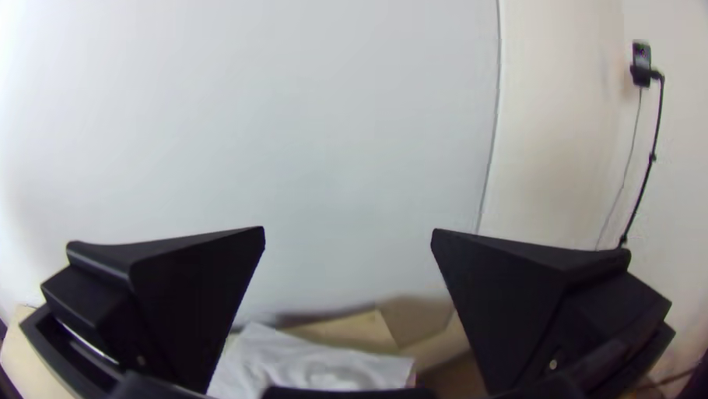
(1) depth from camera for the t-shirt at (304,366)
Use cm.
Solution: 35.9 centimetres
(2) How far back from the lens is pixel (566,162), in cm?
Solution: 34.3 centimetres
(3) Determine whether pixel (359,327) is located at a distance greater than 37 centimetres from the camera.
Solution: Yes
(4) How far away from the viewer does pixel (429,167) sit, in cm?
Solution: 43.7 centimetres
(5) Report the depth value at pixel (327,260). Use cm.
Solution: 46.8 centimetres
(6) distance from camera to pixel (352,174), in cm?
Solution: 40.1 centimetres
